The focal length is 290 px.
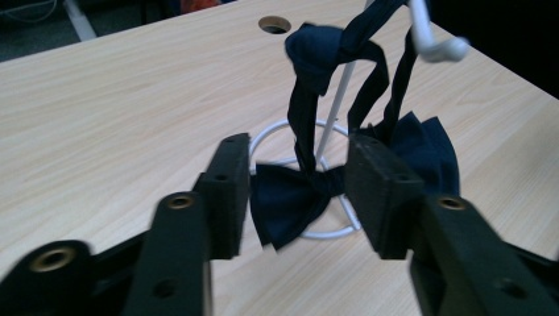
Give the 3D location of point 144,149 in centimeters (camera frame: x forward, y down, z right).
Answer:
(28.1, -0.9, -13.3)

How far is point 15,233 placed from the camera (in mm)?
225

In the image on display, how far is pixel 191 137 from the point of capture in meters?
0.295

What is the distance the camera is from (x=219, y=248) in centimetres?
8.3

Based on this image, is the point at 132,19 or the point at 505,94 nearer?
the point at 505,94

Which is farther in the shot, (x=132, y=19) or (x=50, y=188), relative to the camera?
(x=132, y=19)

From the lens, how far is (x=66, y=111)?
0.974ft

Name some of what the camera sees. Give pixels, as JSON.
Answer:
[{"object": "dark navy fabric bow tie", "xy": [310, 191]}]

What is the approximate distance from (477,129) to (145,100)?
39.5 centimetres

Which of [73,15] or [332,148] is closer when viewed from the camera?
[332,148]

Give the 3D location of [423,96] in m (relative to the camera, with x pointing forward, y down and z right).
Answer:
(0.373, -0.081, 0.189)

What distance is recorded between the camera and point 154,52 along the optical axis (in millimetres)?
364

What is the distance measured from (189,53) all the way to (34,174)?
0.709 feet

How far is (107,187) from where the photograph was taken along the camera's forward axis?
0.255 m

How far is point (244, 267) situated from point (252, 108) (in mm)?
175

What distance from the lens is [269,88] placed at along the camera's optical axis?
1.145ft

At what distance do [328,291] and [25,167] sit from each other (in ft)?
0.943

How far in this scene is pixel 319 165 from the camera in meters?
0.293
